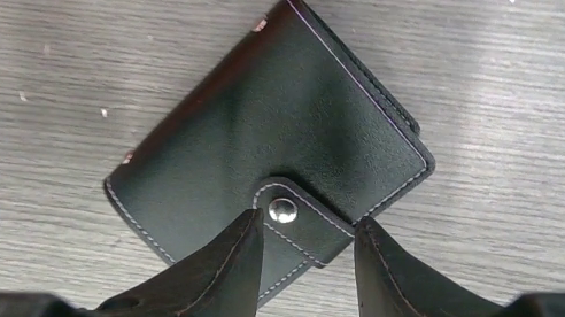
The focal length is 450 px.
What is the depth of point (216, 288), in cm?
8.5
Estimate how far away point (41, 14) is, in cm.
17.2
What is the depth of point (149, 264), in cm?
19.6
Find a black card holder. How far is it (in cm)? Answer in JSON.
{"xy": [292, 132], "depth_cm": 15.6}
